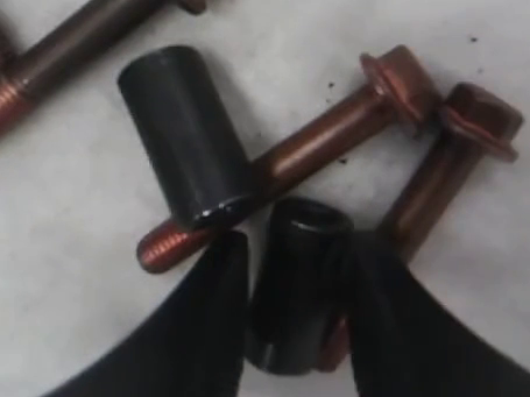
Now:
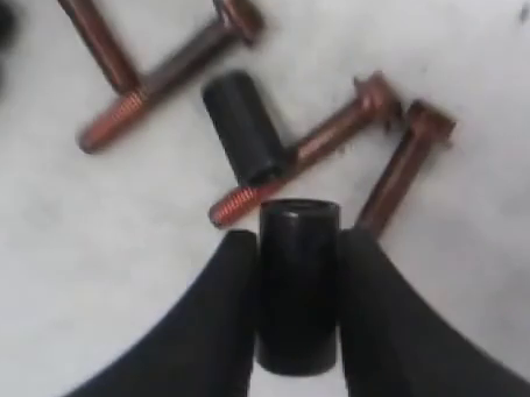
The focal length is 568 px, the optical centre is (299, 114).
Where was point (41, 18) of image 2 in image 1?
out of view
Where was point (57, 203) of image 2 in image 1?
out of view
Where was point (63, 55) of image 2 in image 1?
out of view
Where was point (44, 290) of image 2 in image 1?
out of view
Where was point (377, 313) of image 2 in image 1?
on the gripper
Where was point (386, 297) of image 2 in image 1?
on the gripper
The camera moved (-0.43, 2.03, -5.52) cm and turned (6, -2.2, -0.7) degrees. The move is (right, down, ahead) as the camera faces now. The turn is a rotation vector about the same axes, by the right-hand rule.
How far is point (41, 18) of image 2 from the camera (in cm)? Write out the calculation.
In image 1: out of view, so can't triangulate
Depth ≈ 17.2 cm
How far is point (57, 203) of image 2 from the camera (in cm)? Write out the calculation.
In image 1: out of view, so can't triangulate
Depth ≈ 18.4 cm
